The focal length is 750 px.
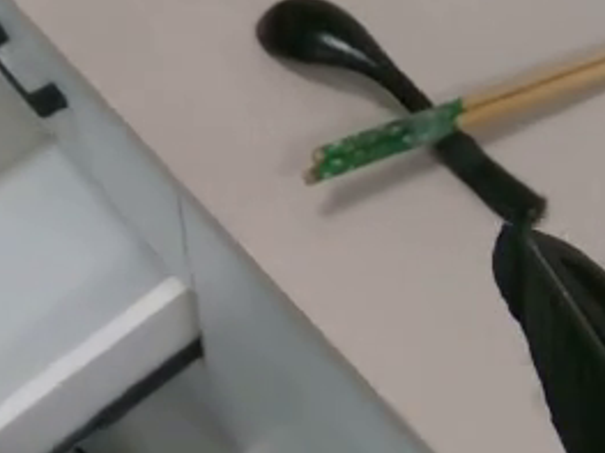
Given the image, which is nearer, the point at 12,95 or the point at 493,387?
the point at 493,387

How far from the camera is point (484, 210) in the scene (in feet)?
1.260

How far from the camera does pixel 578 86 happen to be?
41.2 centimetres

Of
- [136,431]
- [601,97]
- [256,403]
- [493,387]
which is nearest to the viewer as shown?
[493,387]

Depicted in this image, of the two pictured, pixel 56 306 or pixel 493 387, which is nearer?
pixel 493 387

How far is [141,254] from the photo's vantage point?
80.4 cm

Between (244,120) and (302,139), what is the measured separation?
3.1cm

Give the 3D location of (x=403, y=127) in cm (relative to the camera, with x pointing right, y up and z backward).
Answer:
(4.3, 4.4, -36.0)

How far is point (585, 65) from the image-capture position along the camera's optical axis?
1.364ft

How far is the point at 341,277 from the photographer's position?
35.8 cm

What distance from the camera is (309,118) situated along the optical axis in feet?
1.306

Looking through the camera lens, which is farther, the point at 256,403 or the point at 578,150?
the point at 256,403

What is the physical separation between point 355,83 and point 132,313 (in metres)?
0.314

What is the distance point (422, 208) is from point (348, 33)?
0.095 meters

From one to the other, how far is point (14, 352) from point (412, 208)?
524mm

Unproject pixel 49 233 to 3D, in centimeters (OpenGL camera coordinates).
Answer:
(-28.3, -0.8, -80.8)

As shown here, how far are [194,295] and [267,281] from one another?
0.310 meters

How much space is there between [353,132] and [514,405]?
5.96 inches

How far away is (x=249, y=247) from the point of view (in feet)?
1.178

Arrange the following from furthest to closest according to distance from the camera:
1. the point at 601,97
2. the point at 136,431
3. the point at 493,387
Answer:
the point at 136,431
the point at 601,97
the point at 493,387

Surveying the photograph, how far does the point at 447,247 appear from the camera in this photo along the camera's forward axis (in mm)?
372

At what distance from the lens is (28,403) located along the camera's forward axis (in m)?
0.595

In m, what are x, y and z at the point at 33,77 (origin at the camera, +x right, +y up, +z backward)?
(-0.203, 0.113, -0.548)
